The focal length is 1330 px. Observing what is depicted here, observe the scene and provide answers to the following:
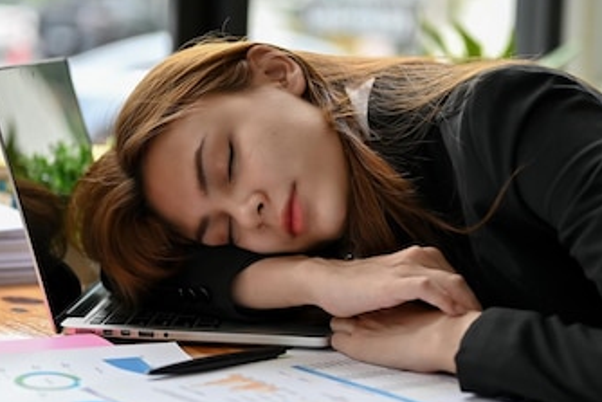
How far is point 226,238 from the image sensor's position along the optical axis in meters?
1.34

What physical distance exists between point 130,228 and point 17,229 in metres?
0.23

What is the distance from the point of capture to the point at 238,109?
1.29 metres

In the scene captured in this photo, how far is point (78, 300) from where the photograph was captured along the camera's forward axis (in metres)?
1.37

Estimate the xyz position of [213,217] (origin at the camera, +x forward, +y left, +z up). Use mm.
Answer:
(1307, 86, -16)

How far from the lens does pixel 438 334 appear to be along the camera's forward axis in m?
1.08

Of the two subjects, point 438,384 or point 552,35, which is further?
point 552,35

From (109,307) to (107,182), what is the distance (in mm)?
128

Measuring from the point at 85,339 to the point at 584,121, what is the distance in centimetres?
48

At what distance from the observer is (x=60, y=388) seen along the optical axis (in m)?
1.01

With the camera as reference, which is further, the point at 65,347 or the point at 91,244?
the point at 91,244

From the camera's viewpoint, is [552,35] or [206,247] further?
[552,35]

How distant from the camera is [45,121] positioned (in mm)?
1449

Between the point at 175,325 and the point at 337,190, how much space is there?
20cm

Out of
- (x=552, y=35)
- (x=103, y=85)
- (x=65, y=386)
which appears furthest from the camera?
(x=552, y=35)

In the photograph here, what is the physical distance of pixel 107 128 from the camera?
1.92 metres

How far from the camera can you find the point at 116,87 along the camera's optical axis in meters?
2.11

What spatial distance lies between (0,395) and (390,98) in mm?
524

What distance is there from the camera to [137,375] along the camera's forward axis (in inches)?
41.4

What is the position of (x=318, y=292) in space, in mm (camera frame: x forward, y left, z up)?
(1221, -16, -85)

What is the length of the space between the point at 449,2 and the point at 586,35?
387 millimetres

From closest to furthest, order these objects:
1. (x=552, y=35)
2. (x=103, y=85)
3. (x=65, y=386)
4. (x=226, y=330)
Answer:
1. (x=65, y=386)
2. (x=226, y=330)
3. (x=103, y=85)
4. (x=552, y=35)

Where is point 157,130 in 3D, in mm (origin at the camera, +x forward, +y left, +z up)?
(1303, 141, 69)
